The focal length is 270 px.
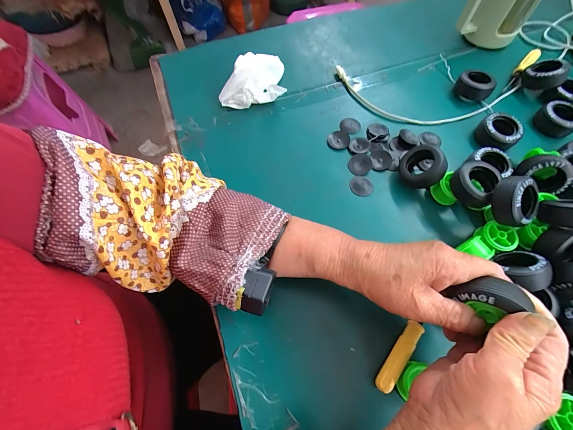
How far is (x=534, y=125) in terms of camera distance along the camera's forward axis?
0.384 metres

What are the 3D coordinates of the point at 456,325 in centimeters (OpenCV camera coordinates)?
(11.9, 7.7, 19.2)

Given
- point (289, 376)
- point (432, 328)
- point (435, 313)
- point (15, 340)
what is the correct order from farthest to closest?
point (432, 328)
point (289, 376)
point (435, 313)
point (15, 340)

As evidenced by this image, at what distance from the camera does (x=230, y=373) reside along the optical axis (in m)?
0.243

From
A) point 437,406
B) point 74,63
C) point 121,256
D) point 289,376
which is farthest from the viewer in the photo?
point 74,63

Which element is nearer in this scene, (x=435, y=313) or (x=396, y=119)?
(x=435, y=313)

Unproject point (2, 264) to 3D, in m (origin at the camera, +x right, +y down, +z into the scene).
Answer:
(-0.155, 0.027, 0.149)

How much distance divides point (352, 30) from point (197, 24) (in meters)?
1.148

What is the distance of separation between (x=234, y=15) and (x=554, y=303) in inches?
53.50

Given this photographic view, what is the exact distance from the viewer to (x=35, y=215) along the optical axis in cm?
17.1

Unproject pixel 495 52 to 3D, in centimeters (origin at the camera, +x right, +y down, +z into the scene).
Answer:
(34.8, -27.1, 45.5)

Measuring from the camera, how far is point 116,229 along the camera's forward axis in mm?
210

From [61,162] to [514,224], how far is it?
387 mm

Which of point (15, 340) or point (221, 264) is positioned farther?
point (221, 264)

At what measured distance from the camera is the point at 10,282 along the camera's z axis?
0.151m

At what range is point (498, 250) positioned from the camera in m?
0.281

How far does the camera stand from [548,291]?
26.2 centimetres

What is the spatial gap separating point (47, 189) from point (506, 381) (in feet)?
0.975

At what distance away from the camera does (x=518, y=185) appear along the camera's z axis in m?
0.258

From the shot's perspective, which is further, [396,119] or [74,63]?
[74,63]

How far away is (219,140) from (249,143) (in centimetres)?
4.0

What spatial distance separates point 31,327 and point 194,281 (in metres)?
0.095

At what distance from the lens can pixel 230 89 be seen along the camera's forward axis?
14.33 inches
